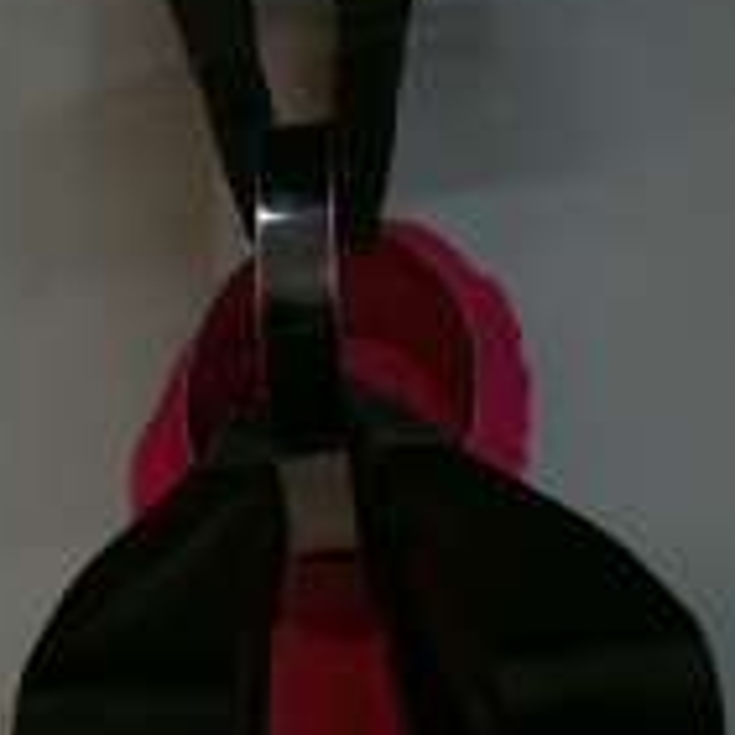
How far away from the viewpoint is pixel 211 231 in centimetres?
21.3

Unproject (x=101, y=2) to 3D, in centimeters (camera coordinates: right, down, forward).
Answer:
(-8.7, -9.0, 25.6)

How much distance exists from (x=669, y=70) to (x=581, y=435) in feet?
0.270

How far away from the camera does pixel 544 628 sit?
0.078 meters

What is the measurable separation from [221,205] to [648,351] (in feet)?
0.356

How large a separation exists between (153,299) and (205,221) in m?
0.022

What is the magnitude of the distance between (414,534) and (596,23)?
16.0 cm

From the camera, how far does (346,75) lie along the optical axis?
16.8cm

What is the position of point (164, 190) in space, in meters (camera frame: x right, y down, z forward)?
(-0.056, -0.037, 0.220)

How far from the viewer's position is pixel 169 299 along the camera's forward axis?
20.6 cm

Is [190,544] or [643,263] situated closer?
[190,544]

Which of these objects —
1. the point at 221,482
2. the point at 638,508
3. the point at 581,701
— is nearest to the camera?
the point at 581,701

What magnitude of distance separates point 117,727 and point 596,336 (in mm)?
141

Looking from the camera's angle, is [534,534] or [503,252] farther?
[503,252]

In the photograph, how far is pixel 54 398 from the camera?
198mm

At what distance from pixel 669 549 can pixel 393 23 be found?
0.312 ft

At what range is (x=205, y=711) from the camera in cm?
7.0

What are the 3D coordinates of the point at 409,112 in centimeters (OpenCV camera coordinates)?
(1.1, -5.1, 22.1)

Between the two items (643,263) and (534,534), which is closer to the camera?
(534,534)

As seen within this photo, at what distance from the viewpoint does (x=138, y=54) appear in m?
0.244

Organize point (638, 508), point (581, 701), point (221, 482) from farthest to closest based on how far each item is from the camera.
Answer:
1. point (638, 508)
2. point (221, 482)
3. point (581, 701)

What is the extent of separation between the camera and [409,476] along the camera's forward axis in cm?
10.8

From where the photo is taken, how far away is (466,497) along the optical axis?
0.335 feet
